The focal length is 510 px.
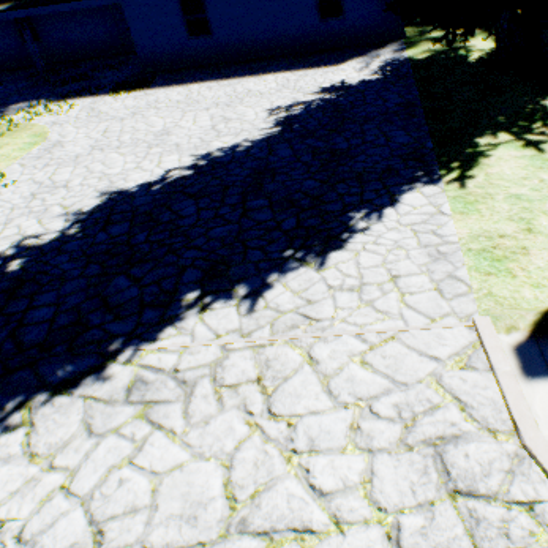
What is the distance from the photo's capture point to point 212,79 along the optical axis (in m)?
16.7

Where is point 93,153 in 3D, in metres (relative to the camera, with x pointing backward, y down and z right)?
(-12.59, -2.98, -4.25)

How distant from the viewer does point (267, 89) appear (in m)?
14.6

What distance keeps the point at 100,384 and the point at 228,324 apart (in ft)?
4.83

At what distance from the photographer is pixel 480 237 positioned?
664cm

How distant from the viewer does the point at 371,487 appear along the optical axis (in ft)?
14.2

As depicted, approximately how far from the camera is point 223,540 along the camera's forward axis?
434 centimetres

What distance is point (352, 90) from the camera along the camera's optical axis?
511 inches

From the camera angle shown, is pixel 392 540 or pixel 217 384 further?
pixel 217 384

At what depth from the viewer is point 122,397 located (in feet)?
19.2

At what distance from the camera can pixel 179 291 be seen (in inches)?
284

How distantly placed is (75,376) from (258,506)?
113 inches

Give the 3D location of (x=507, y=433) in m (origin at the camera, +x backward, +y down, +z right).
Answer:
(-4.36, 1.34, 2.01)

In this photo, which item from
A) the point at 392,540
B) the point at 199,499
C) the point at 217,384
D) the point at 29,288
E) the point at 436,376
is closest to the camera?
the point at 392,540

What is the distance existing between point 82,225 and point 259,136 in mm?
4231

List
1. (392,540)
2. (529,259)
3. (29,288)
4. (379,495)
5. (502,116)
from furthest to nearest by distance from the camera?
(502,116) → (29,288) → (529,259) → (379,495) → (392,540)

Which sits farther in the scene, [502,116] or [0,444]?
[502,116]

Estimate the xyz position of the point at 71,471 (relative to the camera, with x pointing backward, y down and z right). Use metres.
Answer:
(-5.22, 1.70, -1.75)

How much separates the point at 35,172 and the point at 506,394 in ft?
36.9

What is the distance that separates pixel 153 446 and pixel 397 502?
2.30 m

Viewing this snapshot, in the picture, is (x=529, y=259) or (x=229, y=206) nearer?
(x=529, y=259)

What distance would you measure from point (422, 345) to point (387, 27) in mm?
15204

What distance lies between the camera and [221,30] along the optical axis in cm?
1802
